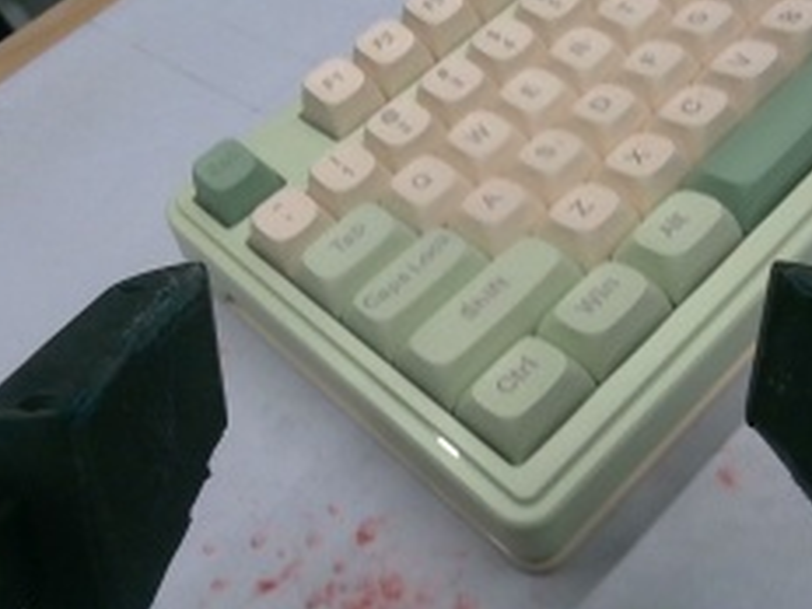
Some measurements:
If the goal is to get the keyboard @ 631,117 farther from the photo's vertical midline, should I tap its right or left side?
left
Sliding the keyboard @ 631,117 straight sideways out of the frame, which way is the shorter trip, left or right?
right
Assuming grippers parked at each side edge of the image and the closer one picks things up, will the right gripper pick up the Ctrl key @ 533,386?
yes
